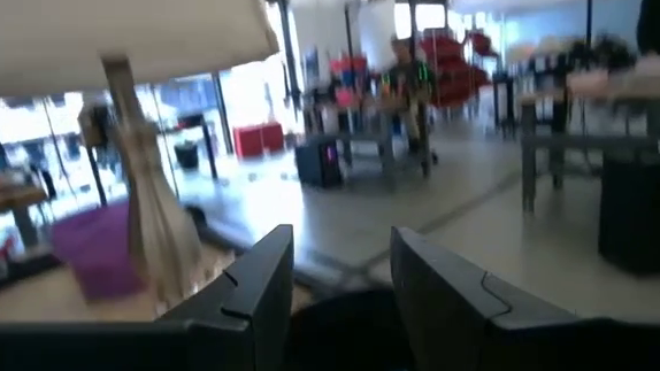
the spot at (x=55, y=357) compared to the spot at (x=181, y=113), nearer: spot at (x=55, y=357)
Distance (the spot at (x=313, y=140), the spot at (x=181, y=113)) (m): 1.88
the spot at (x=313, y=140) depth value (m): 3.88
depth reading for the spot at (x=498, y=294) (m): 0.07
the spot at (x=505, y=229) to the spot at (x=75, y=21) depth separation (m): 2.34
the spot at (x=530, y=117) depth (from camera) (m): 2.74
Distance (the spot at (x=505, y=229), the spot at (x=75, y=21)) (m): 2.70
